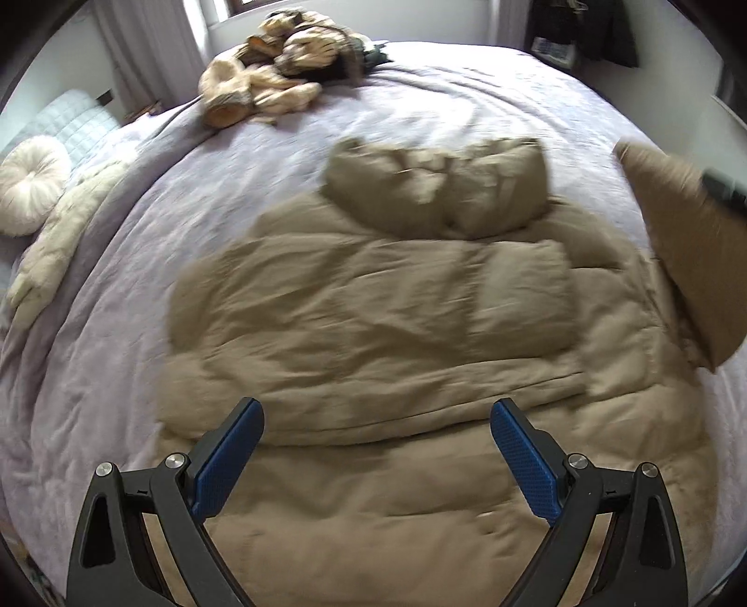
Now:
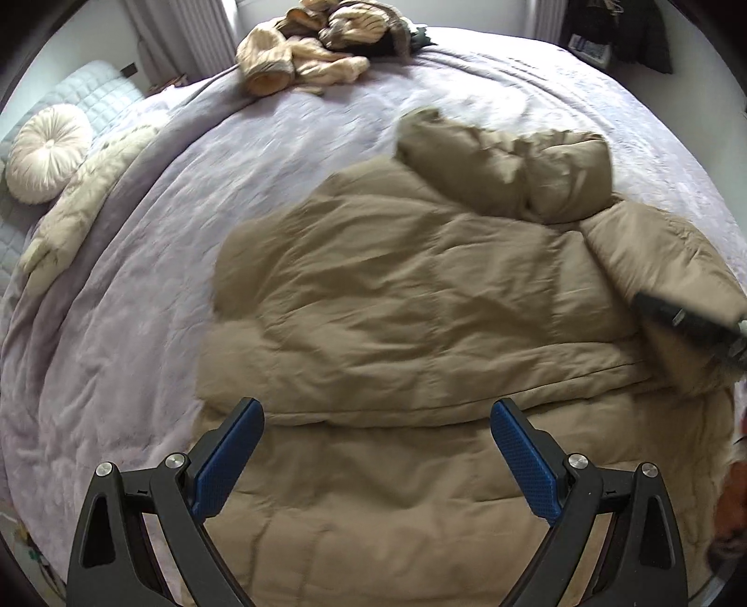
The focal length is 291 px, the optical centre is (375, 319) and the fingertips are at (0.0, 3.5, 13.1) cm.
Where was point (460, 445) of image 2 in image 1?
[368, 463]
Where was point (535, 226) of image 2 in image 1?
[454, 243]
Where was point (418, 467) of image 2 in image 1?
[331, 482]
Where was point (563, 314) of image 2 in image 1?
[480, 332]
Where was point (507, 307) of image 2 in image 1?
[411, 331]
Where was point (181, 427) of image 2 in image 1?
[148, 445]
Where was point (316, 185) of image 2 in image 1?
[250, 224]
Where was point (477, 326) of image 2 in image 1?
[382, 352]
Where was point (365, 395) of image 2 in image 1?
[277, 417]
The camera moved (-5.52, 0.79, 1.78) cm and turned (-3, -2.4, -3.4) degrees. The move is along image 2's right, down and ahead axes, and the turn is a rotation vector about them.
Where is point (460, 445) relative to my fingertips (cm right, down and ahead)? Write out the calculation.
Match in image 1: (368, 463)
Lens distortion: too large to triangulate
Estimated depth ~ 16.5 cm
Right of the camera ~ 5.3 cm
Down from the camera ~ 7.9 cm
Offset = (right, down, depth) - fingertips = (5.3, 7.9, 16.5) - (0.0, 3.5, 13.1) = (5.3, 4.4, 3.4) cm
Between the fingers? no
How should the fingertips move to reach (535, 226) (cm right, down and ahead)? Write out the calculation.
Match in image 1: (454, 243)
Lens distortion: too large to triangulate
Estimated depth ~ 20.5 cm
Right of the camera ~ 13.1 cm
Down from the camera ~ -7.7 cm
Offset = (right, down, depth) - fingertips = (13.1, -7.7, 20.5) - (0.0, 3.5, 13.1) = (13.1, -11.2, 7.4) cm
Between the fingers? no
